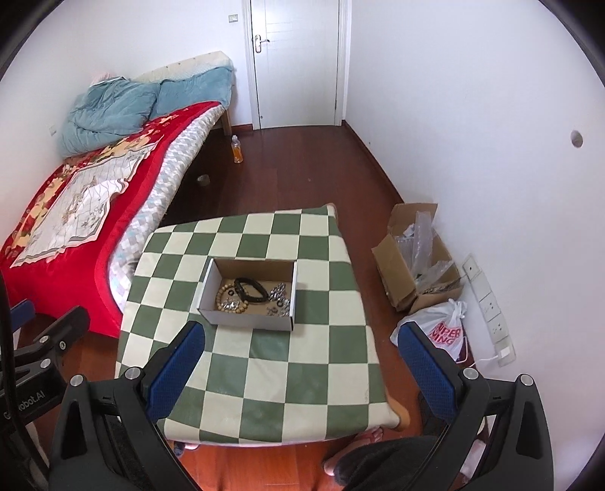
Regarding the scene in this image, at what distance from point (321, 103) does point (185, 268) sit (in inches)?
89.02

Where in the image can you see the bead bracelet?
(227, 298)

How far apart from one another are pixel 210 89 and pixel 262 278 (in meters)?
1.92

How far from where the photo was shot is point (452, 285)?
78.2 cm

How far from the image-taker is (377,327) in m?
0.91

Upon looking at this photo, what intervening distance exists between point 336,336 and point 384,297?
638mm

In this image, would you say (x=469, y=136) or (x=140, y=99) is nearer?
(x=469, y=136)

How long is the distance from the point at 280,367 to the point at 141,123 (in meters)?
2.06

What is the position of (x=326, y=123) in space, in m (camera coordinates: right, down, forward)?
(0.281, -1.449, 2.236)

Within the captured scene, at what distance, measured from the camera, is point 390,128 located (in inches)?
50.72

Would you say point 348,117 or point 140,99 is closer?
point 140,99

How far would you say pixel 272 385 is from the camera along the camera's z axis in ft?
1.25

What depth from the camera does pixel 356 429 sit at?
0.33m

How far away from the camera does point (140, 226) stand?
2.124ft

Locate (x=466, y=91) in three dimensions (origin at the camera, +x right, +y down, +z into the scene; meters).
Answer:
(0.641, -0.641, 0.551)

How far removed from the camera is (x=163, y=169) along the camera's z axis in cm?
86.0

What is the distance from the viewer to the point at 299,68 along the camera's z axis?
1711 millimetres

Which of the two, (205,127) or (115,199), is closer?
(115,199)
